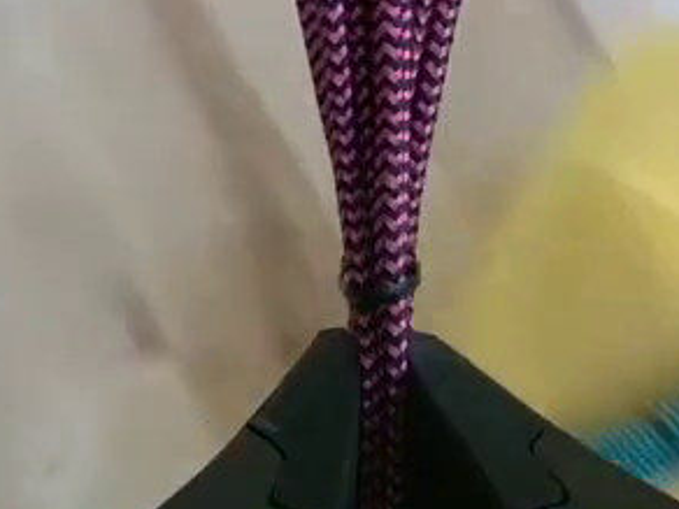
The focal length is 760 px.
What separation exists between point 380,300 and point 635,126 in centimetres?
15.6

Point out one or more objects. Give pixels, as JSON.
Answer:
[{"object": "bundled pink braided cable", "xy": [375, 84]}]

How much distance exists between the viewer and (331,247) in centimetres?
20.9

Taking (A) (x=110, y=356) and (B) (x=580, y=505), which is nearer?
(B) (x=580, y=505)

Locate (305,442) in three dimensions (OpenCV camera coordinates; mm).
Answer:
(-3, 18, 72)

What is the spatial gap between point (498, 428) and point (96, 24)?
0.179 m

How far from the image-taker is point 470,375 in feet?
0.298

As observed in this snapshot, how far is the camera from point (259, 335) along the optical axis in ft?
0.674

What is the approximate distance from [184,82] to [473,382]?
150 millimetres

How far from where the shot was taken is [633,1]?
0.223 m

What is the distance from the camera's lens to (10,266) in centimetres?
20.2

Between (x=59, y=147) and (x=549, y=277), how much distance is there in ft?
0.461

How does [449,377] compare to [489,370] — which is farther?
[489,370]

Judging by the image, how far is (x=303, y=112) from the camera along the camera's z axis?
0.699ft

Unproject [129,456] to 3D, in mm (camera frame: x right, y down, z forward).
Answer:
(-56, 53, 200)

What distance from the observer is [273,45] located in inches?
8.44

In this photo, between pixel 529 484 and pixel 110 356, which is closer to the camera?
pixel 529 484

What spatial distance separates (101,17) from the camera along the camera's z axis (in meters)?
0.212
